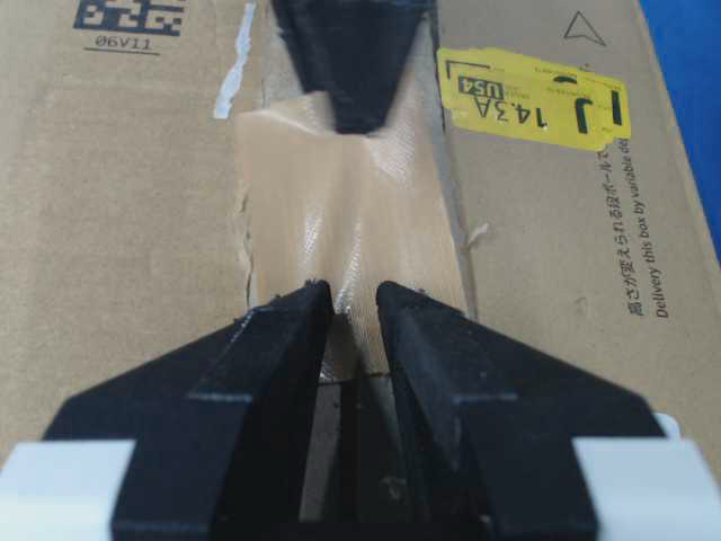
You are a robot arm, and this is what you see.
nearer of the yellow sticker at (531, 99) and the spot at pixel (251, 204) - the spot at pixel (251, 204)
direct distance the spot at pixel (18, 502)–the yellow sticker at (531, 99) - 7 in
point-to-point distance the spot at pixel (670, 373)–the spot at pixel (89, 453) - 6 in
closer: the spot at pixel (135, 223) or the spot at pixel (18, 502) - the spot at pixel (18, 502)
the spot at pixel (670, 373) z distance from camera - 7 in
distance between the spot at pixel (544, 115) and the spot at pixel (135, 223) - 5 in
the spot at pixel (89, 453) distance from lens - 3 in
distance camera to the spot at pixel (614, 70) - 9 in
